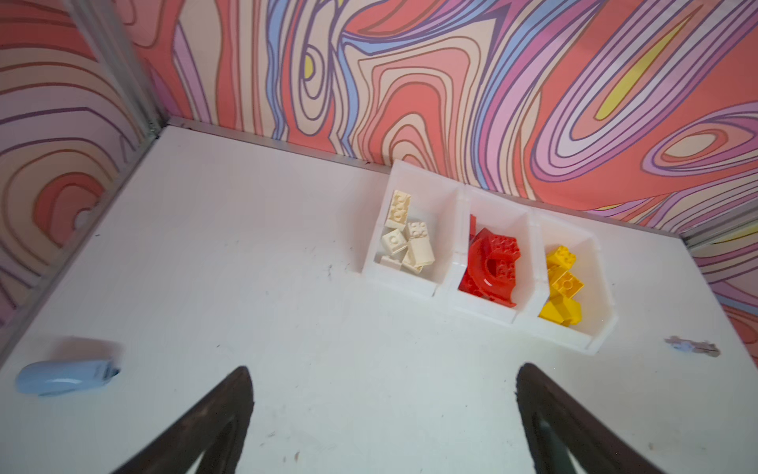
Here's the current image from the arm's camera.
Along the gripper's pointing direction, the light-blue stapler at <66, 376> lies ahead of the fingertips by 4.0 in.
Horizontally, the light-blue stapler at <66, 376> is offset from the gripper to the left.
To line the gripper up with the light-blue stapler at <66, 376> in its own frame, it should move 11.6 in left and 5.4 in down.
